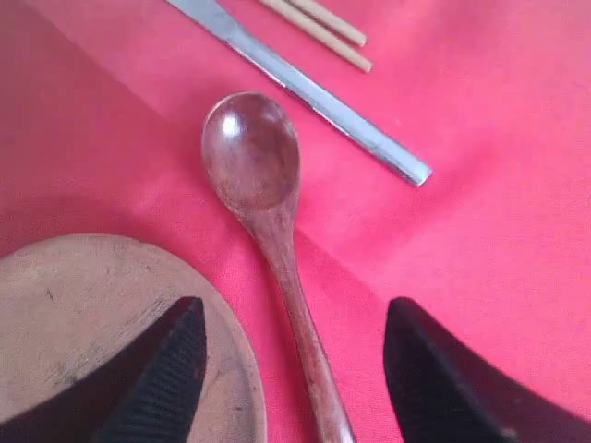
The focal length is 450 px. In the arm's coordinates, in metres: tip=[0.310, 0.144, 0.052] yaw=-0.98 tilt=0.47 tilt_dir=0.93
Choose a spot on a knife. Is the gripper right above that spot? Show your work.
Knife: pixel (206, 13)
Spot straight below the gripper: (322, 300)
Gap right in the image ≈ -0.056 m
Gap up in the image ≈ 0.129 m
Image right, in the arm's axes = (cos(yaw), sin(yaw)) = (cos(-0.98), sin(-0.98)) = (0.557, -0.830)
Image up, in the arm's axes = (-sin(yaw), cos(yaw)) = (0.830, 0.557)
Move = gap right * image right + gap up * image up = -0.056 * (0.557, -0.830) + 0.129 * (0.830, 0.557) = (0.076, 0.118) m
Goal = tip + move = (0.310, 0.144) + (0.076, 0.118) = (0.386, 0.262) m
Length of the move = sqrt(0.076^2 + 0.118^2) = 0.140 m
Lined up (within 0.02 m)? 0.140 >= 0.02, so no
